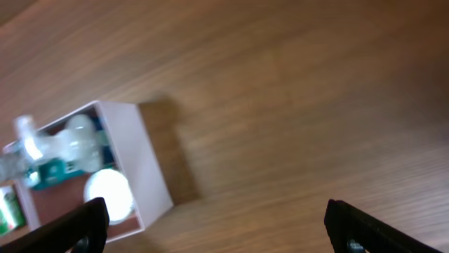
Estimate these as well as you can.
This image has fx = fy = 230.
Tell me whether the box at [47, 203] is left or right of the end effector.
The box at [47, 203] is positioned to the gripper's left.
Would moving the gripper 40 cm in its pointing direction leave it still before the box at [47, 203]?
nope
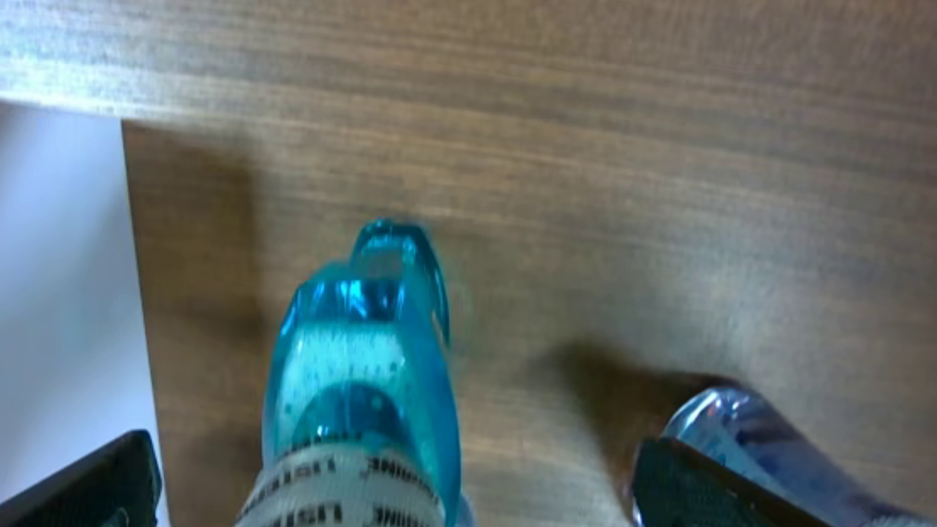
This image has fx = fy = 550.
Tell me whether the box at [16, 384] is left or right of the end effector.
The box at [16, 384] is positioned to the gripper's left.
Would moving the gripper 4 cm in its pointing direction leave it still before the box at [16, 384]?
yep
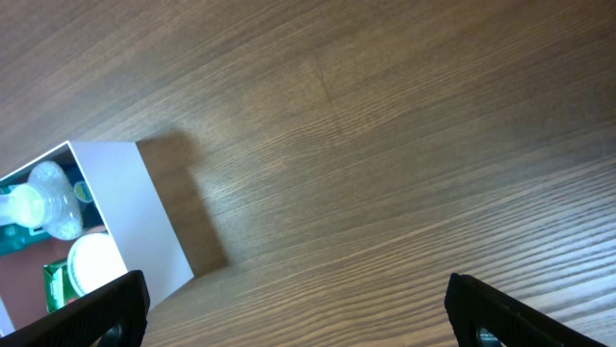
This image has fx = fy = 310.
Tell me whether the box at [108, 160] is left or right of the end effector.
The box at [108, 160] is positioned to the gripper's left.
Would moving the gripper 10 cm in its pointing direction leave it still before the box at [108, 160]?
yep
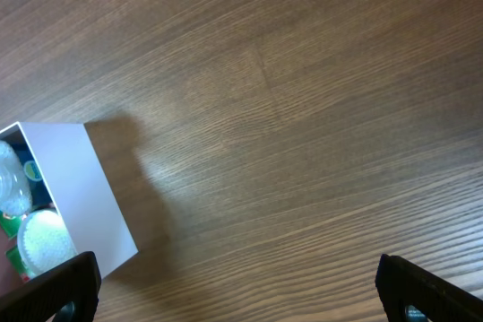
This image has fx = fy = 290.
Tell me whether the box at [57, 142] is left or right of the end effector.
The box at [57, 142] is positioned to the gripper's left.
Would moving the gripper 50 cm in its pointing direction leave it still before the box at [57, 142]?
nope
